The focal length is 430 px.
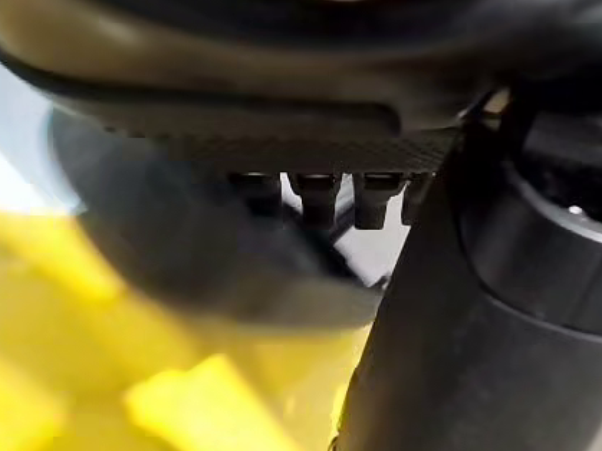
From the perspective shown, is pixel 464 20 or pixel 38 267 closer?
pixel 464 20

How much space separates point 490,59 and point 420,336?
0.126ft

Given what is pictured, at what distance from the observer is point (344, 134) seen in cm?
6.5

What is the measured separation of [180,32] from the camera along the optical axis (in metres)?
0.054

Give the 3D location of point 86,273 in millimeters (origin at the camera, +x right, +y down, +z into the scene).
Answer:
(-62, 14, 135)

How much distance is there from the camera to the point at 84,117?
6.8cm

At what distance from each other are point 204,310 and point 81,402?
2.26 inches

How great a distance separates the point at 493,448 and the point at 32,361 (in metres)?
0.164

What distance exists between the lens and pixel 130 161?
5.89 inches

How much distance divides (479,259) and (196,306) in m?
0.111

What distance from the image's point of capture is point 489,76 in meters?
0.053

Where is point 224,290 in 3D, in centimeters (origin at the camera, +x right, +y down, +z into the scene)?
(-2.7, 2.4, 16.1)

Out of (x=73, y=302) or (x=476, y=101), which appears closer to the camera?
(x=476, y=101)

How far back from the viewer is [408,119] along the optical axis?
0.060 m

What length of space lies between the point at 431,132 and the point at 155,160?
0.099 meters

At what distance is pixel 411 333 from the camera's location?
0.063 metres

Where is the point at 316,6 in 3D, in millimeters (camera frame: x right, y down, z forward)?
(2, -25, 51)

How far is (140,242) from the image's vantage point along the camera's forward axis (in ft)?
0.429

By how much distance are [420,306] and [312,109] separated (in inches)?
1.26

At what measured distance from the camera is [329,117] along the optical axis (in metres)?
0.062
